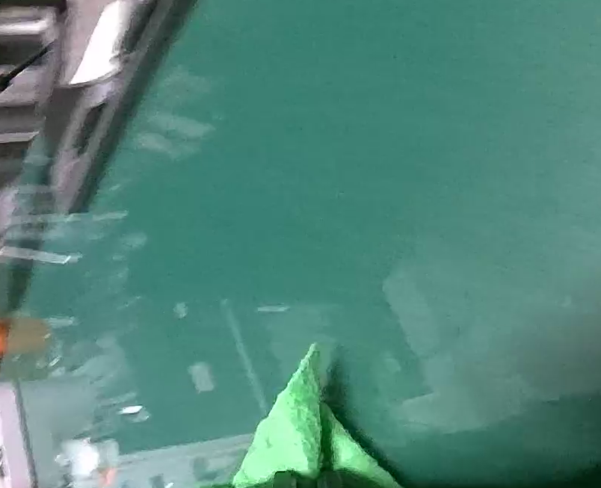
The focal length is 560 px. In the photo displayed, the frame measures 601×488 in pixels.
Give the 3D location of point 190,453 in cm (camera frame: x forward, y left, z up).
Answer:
(24.8, 5.3, -9.8)

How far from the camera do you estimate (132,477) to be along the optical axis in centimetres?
30.1

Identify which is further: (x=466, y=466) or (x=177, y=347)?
(x=177, y=347)

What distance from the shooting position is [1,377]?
1.957ft

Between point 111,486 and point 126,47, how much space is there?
0.899 feet

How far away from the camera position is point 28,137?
1.310m

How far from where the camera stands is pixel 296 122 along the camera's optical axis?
0.205 metres

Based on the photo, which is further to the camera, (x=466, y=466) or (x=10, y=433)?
(x=10, y=433)

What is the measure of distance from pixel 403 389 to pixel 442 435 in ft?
0.062

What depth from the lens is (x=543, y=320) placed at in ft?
0.420

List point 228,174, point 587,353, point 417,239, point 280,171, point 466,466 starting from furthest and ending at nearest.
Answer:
1. point 228,174
2. point 280,171
3. point 417,239
4. point 466,466
5. point 587,353

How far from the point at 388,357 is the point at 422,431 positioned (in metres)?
0.025

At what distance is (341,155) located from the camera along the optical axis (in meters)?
0.186

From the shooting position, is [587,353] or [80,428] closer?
[587,353]

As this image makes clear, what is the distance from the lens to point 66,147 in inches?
14.51

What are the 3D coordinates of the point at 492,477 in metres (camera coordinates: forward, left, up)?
(0.133, -0.052, -0.061)

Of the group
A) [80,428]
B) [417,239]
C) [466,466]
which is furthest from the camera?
[80,428]

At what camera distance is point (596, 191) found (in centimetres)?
12.0

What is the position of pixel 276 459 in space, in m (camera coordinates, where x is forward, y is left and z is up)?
(0.139, 0.006, -0.057)

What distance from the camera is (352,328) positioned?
17.7cm

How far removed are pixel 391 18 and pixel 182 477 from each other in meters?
0.225

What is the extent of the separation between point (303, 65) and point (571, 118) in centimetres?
10.8

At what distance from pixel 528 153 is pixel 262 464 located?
109mm
